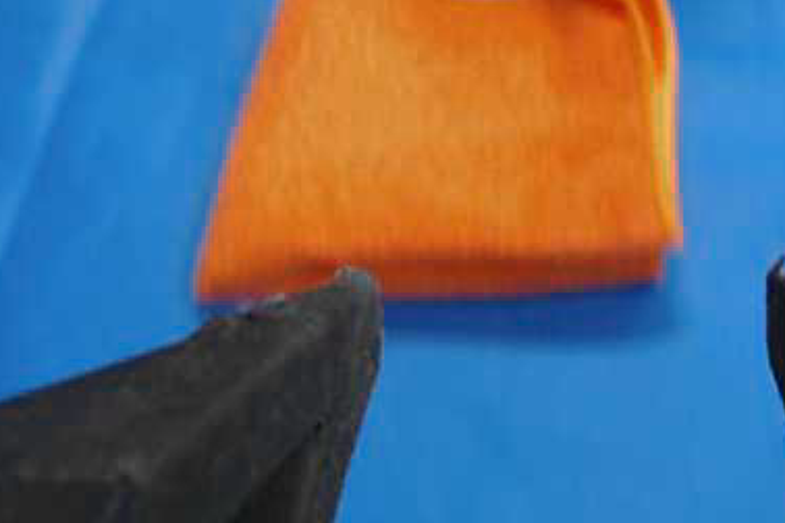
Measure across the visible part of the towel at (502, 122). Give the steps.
Physical size ≈ 14.7 cm
Edge pixels: (235, 129), (673, 118)
Apparent size = sqrt((673 - 235)^2 + (129 - 118)^2) = 438 px
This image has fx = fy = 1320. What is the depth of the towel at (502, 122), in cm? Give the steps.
Depth = focal length * physical size / apparent size = 1320 * 14.7 / 438 = 44.3 cm
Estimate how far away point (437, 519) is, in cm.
34.5
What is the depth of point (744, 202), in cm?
42.0
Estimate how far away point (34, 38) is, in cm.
49.4
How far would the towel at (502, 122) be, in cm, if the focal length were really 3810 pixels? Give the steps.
Depth = focal length * physical size / apparent size = 3810 * 14.7 / 438 = 127.9 cm
